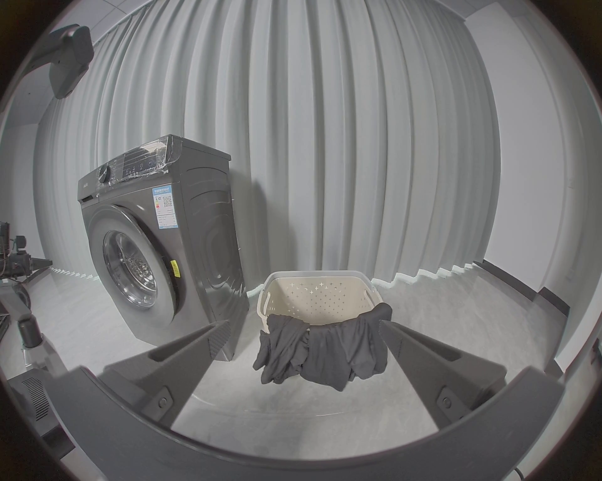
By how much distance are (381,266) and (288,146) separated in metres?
0.989

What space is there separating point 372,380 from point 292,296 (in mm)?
483

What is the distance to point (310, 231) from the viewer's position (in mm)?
929

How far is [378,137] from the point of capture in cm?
76.5

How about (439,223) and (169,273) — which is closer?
(169,273)

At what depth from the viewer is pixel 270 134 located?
0.745 meters

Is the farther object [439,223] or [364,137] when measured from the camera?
[439,223]

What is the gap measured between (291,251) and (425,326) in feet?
2.965

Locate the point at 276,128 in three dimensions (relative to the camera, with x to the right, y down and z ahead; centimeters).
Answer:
(-13.0, -59.4, 75.7)

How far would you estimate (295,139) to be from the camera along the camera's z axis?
804 mm

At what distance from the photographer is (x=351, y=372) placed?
1.374 feet

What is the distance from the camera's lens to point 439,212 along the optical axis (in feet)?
3.206

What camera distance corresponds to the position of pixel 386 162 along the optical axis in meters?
0.848

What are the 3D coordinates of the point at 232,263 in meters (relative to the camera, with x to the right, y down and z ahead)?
(-0.312, 0.103, 0.700)

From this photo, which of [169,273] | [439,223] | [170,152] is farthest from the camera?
[439,223]

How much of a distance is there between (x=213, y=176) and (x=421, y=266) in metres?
1.520

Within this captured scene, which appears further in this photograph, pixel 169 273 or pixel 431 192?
pixel 431 192

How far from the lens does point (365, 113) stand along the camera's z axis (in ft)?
2.471

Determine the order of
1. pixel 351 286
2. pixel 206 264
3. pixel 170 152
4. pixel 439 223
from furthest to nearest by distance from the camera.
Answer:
pixel 439 223, pixel 351 286, pixel 206 264, pixel 170 152

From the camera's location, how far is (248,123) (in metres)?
0.777

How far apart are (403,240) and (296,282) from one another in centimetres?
82.8

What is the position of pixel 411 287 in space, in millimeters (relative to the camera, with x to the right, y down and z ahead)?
(805, 344, 1033)

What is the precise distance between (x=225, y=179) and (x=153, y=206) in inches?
13.92
